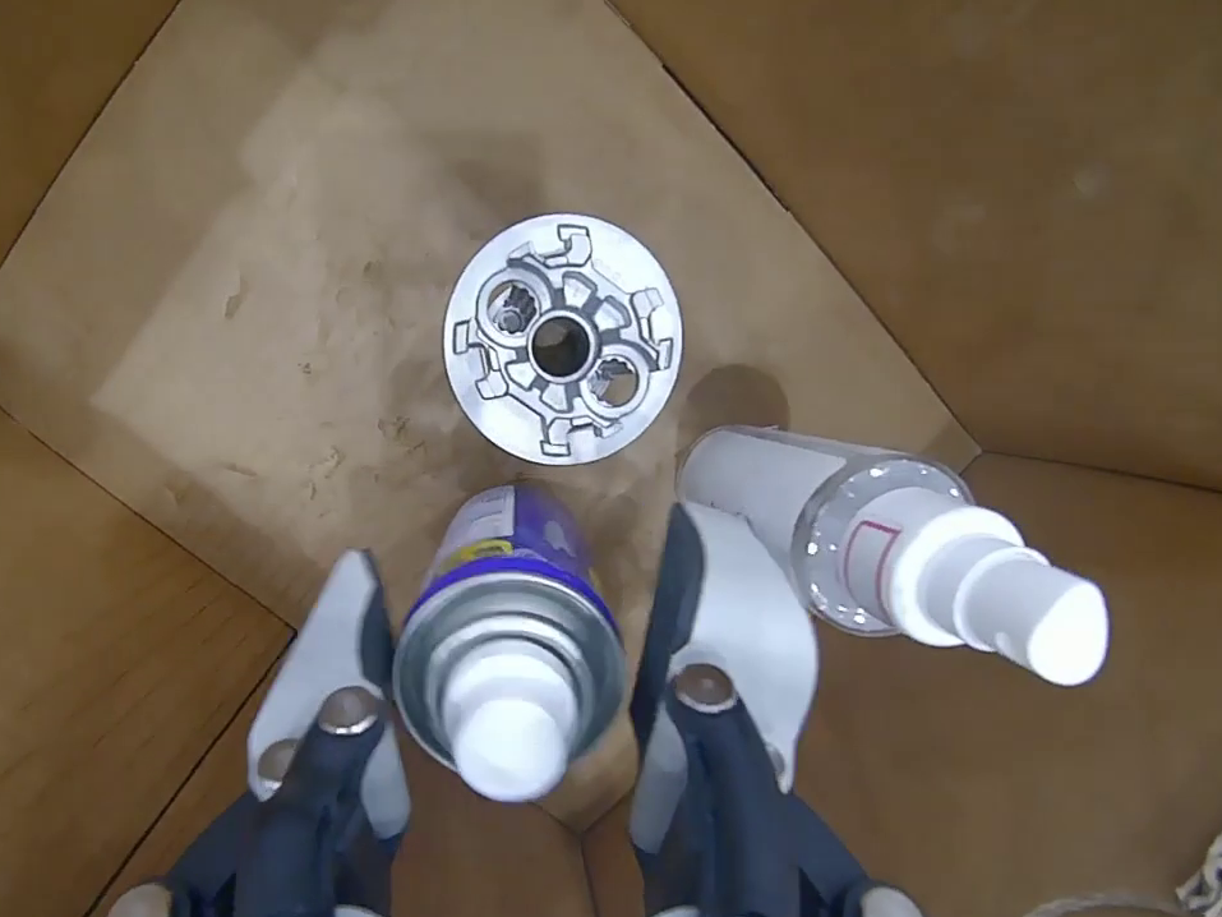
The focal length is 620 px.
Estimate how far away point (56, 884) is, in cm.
11.2
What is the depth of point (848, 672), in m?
0.205
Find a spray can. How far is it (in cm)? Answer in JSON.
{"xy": [508, 668], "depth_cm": 9.6}
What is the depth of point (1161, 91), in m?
0.080
